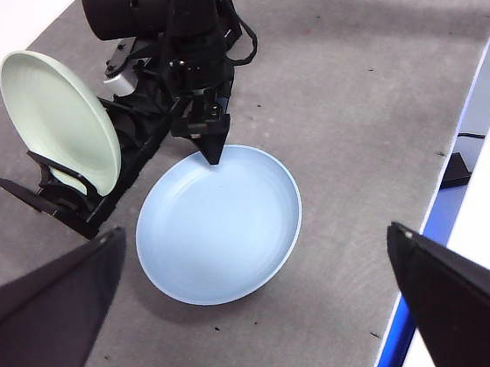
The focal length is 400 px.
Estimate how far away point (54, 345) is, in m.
0.093
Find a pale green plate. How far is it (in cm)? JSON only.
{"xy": [59, 117], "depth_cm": 51.8}
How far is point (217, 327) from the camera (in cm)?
42.2
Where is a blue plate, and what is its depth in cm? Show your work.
Pixel: (220, 227)
Edge pixels: (151, 281), (286, 169)
Size in the image = sqrt((286 - 151)**2 + (281 - 169)**2) = 175 px
True size ~ 20.0 cm
Depth = focal length * true size / size in the image = 400 * 20.0 / 175 = 45.7 cm
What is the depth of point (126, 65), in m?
0.465
